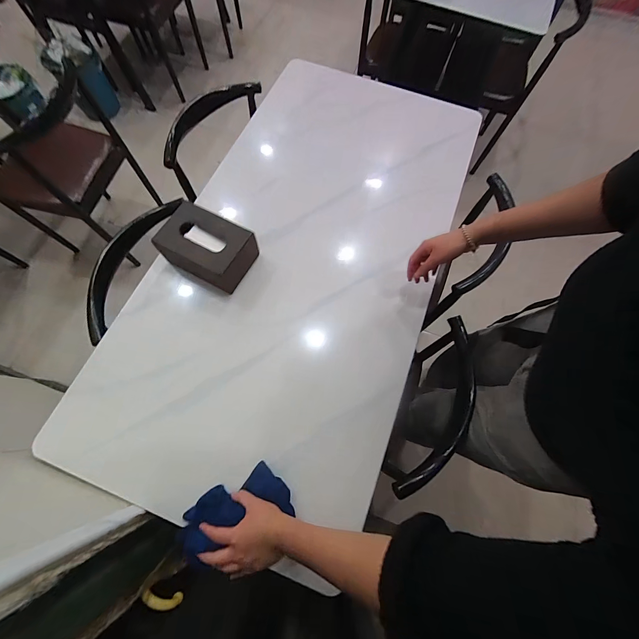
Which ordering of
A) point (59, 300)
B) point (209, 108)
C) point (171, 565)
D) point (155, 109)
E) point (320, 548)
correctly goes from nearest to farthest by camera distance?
point (320, 548), point (171, 565), point (209, 108), point (59, 300), point (155, 109)

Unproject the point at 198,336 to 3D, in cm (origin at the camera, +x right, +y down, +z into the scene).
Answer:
(-24.4, 3.4, 60.3)

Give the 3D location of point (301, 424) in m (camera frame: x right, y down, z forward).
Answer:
(-0.033, 0.193, 0.551)

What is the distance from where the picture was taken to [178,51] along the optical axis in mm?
1825

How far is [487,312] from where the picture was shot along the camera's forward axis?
4.851 feet

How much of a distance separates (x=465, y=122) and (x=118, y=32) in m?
1.722

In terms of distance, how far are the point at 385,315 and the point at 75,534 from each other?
59.2cm

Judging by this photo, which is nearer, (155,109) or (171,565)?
(171,565)

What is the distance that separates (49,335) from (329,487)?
142.6cm

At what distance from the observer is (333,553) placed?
38.1 centimetres

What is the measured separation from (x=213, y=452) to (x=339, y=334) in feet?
1.057

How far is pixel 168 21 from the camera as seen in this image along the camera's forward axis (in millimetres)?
1685

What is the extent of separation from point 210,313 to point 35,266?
1.257 metres

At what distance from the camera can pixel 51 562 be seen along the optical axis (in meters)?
0.326

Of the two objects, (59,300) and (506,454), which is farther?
(59,300)

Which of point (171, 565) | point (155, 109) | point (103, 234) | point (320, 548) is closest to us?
point (320, 548)

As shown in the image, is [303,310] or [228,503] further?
[303,310]

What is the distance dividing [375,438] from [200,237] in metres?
0.506

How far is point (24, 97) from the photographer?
4.563 ft

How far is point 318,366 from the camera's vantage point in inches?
23.46

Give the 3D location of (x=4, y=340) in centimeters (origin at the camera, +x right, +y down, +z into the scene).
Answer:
(-129.1, 8.7, 122.8)

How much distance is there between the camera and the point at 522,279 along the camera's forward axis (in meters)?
1.390

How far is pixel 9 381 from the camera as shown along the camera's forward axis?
98.2cm
